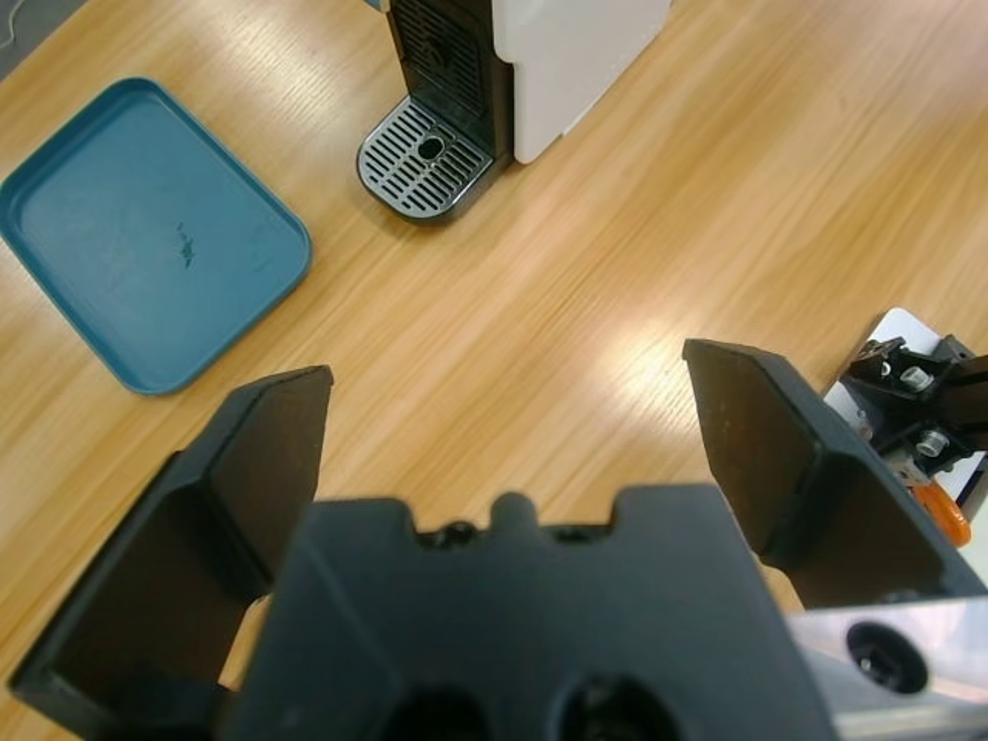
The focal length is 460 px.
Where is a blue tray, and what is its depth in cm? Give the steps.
Position in the image: (159, 246)
Edges: (64, 311), (232, 157)
Apparent size = √((232 - 64)² + (311 - 157)²) = 228 px
Real size ≈ 17.1 cm
Distance = focal length · real size / apparent size = 460 · 17.1 / 228 = 34.5 cm
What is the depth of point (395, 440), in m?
0.326
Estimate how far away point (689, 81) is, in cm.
36.5
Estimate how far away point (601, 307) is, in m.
0.339
